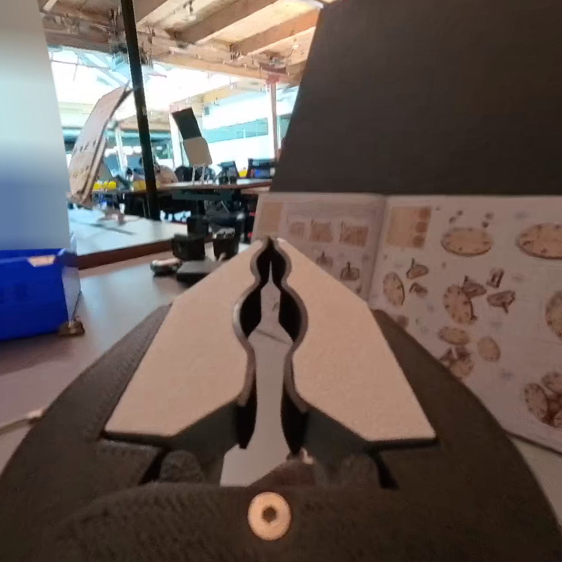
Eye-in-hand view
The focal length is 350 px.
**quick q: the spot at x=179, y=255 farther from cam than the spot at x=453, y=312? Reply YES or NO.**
YES

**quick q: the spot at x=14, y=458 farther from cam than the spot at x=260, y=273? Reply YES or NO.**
NO

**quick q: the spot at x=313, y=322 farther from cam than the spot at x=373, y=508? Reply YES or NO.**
YES

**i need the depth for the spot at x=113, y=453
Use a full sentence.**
By my estimate, the spot at x=113, y=453 is 6.1 centimetres from the camera.

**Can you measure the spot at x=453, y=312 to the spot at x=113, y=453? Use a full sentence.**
The Euclidean distance from the spot at x=453, y=312 to the spot at x=113, y=453 measures 27.6 centimetres.

